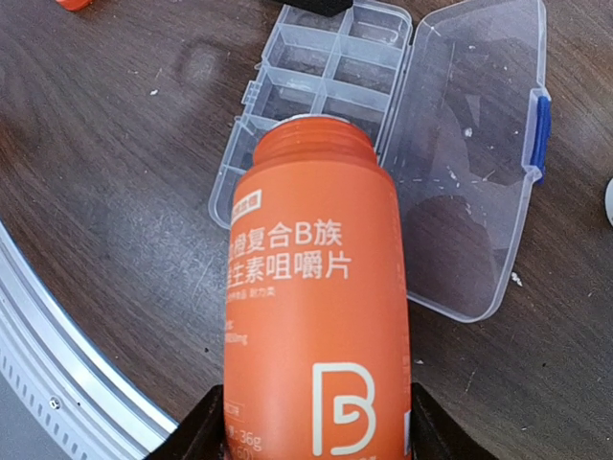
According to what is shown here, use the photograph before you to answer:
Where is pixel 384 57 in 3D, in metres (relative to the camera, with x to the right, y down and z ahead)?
(0.035, -0.082, 0.140)

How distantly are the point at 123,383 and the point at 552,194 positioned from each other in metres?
0.273

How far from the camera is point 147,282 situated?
0.163 m

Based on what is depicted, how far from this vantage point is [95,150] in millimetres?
169

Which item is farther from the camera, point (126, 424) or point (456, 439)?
point (126, 424)

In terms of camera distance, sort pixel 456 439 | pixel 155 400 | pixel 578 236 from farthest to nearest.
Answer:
1. pixel 155 400
2. pixel 578 236
3. pixel 456 439

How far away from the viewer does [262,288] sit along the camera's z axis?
73 mm

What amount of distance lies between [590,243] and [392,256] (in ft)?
0.473

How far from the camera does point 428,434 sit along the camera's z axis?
0.063 metres

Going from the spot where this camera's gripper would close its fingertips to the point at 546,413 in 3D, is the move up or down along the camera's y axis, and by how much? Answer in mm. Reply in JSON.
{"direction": "down", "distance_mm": 55}

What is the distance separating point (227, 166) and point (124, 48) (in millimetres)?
124

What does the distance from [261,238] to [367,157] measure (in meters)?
0.040

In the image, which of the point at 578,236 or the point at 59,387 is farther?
the point at 59,387

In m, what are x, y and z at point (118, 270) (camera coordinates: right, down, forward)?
(-0.112, 0.025, 0.166)

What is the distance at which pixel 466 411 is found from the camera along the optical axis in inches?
5.55

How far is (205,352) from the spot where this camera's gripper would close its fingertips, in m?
0.089

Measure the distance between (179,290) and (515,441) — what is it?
213mm

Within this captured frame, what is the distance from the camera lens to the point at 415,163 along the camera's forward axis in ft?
0.438

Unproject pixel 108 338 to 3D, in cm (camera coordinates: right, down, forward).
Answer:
(-12.5, 6.9, 16.7)

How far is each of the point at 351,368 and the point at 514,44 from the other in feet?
0.387

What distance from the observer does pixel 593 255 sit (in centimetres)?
13.3

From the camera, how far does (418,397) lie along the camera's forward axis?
0.074m

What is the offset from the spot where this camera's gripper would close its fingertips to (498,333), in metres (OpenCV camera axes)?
(0.093, -0.001, 0.048)

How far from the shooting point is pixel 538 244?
0.138m

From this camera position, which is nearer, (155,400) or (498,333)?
(498,333)

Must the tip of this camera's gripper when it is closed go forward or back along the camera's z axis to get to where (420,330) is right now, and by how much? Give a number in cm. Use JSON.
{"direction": "forward", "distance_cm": 5.3}

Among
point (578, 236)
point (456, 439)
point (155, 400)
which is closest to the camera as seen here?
point (456, 439)
